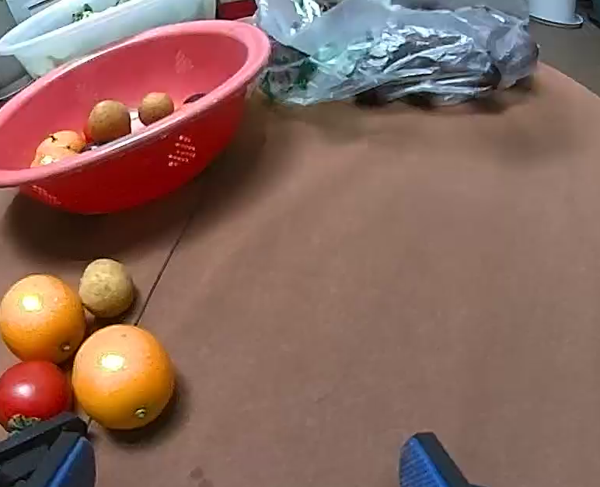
Prompt: I'd like the distance from the camera to the spot at pixel column 479, row 414.
A: 0.255 m
B: 0.144 m
Response: B

Prompt: the depth at the spot at pixel column 598, row 342?
A: 0.021 m
B: 0.040 m
C: 0.079 m
D: 0.155 m
Response: D

Prompt: The spot at pixel column 483, row 467 vs the spot at pixel column 500, row 165, which is nearer the lens?
A: the spot at pixel column 483, row 467
B: the spot at pixel column 500, row 165
Response: A

Prompt: Which is closer to the camera if you compare the spot at pixel column 88, row 278 and the spot at pixel column 156, row 25?
A: the spot at pixel column 88, row 278
B: the spot at pixel column 156, row 25
Response: A

Prompt: Distance between the spot at pixel column 88, row 278 and the spot at pixel column 483, row 467 please
A: 0.082 m
B: 0.338 m
C: 0.166 m
Response: C

Prompt: what is distance of the spot at pixel column 420, row 172 to the camera
A: 0.823 m
B: 0.242 m
C: 0.131 m
D: 0.446 m
Response: B

